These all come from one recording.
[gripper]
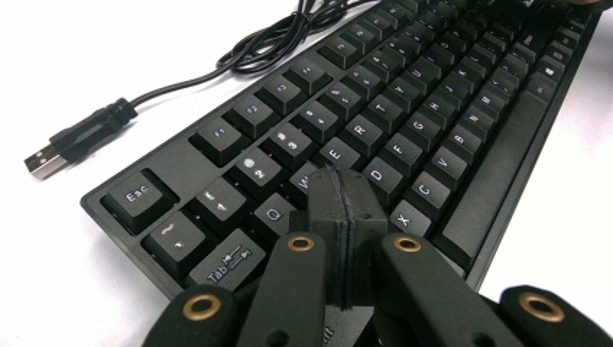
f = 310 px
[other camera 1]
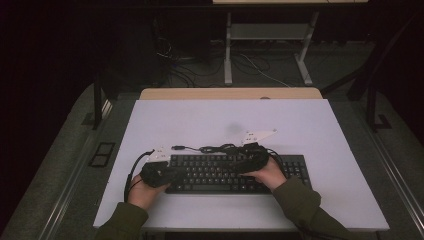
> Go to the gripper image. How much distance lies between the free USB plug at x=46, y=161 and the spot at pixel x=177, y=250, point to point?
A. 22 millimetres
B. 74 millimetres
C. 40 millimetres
B
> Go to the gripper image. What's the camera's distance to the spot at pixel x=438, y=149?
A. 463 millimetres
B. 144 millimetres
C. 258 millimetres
B
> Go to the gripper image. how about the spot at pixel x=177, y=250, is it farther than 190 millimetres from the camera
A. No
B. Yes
A
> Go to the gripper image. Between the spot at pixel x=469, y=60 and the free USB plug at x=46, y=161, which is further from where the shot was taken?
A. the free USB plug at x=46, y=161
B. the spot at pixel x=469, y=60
B
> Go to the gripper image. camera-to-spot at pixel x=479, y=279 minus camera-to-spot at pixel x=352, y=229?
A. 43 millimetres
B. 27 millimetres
A
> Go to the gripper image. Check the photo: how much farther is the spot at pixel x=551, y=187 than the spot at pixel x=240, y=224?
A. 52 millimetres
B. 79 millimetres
A
